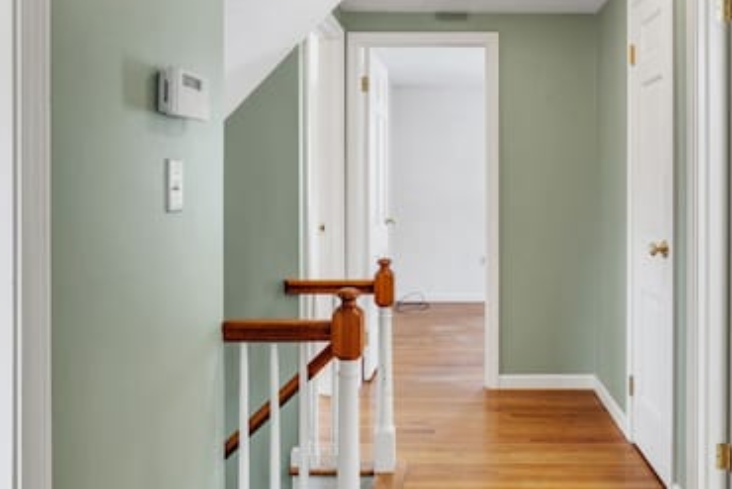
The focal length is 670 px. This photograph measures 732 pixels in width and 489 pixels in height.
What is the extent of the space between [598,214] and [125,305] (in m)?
2.99

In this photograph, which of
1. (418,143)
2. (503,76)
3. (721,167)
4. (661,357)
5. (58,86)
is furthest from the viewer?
(418,143)

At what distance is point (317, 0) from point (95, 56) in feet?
4.02

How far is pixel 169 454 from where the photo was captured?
1.68m

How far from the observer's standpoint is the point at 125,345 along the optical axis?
145cm

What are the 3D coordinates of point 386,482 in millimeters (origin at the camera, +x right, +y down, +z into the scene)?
(93, 927, 2717)

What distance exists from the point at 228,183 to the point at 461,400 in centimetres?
176

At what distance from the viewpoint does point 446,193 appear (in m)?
6.91

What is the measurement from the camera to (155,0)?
1.53m

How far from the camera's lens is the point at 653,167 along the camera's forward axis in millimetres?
2706

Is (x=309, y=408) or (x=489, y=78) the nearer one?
(x=309, y=408)

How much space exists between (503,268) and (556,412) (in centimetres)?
86

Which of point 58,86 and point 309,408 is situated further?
point 309,408

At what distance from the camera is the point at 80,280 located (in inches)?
50.3

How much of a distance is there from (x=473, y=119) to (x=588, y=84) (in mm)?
3063

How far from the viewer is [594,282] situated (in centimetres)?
380

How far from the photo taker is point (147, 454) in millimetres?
1565

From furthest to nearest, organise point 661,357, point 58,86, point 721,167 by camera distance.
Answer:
point 661,357, point 721,167, point 58,86

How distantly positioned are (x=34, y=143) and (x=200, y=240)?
2.55 feet

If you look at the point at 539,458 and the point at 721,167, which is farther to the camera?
the point at 539,458

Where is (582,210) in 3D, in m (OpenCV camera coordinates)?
(1.27, -0.20, 3.81)

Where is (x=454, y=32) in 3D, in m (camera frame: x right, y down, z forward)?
(0.51, -1.23, 3.79)

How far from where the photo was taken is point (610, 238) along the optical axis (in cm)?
355
